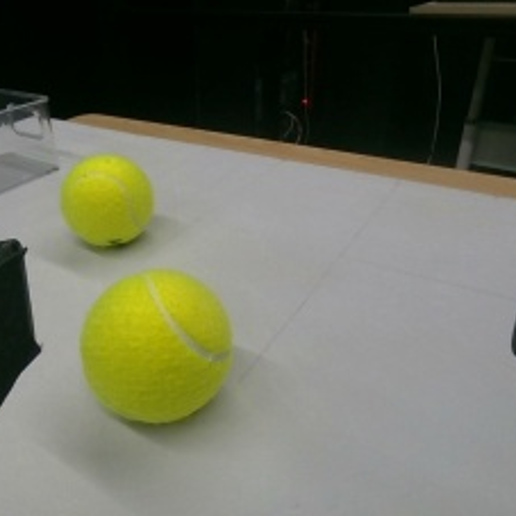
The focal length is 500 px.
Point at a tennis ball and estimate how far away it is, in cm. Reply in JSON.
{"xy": [155, 333], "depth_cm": 19.1}
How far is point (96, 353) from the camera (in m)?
0.20
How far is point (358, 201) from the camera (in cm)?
41.6
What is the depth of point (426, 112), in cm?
154.4
